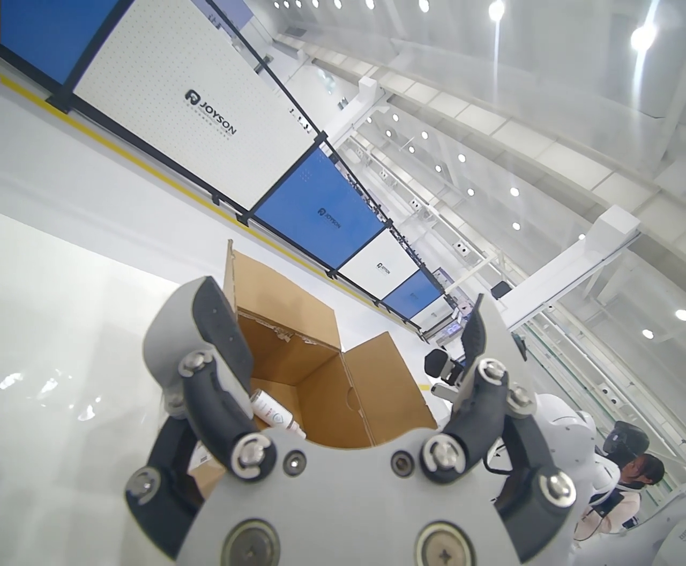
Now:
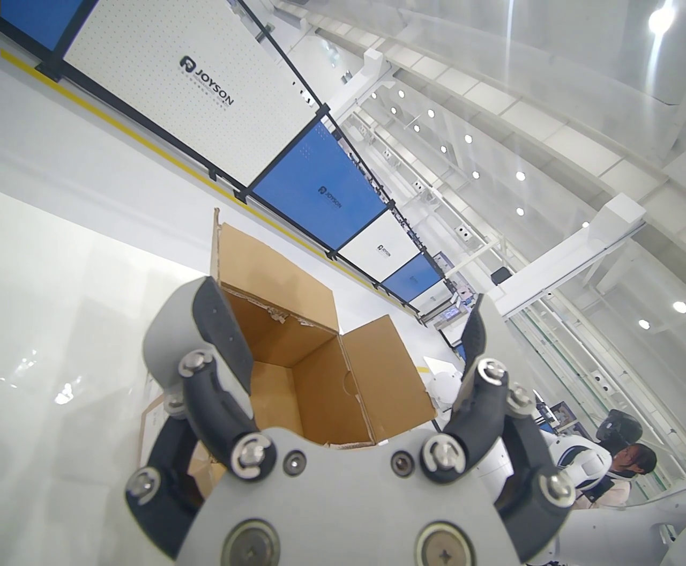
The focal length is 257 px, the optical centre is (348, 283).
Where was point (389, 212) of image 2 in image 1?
[387, 230]
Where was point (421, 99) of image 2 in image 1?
[415, 122]
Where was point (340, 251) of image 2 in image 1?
[340, 269]
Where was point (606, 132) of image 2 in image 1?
[596, 147]
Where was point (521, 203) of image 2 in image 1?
[517, 218]
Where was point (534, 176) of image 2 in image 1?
[527, 192]
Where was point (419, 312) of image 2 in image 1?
[420, 328]
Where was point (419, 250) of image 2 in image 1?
[418, 266]
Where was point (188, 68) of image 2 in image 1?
[193, 101]
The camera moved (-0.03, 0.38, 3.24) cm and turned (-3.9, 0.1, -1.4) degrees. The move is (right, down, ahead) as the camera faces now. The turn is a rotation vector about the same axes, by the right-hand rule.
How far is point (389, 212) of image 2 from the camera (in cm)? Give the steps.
Match in image 1: (387, 230)
Lens distortion: small
With the camera's turn undone = (387, 230) rotated by (3.9, -0.1, 1.4) degrees = (389, 212)
Parallax in x = 389 − 389 = 0 px, too small to triangulate
Depth by eye ≈ 343.3 cm
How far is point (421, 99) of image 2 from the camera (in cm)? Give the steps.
Match in image 1: (415, 122)
Lens distortion: small
With the camera's turn undone = (415, 122) rotated by (3.9, -0.1, 1.4) degrees = (422, 98)
Parallax in x = 422 − 421 = 1 px, too small to triangulate
Depth by eye ≈ 605.2 cm
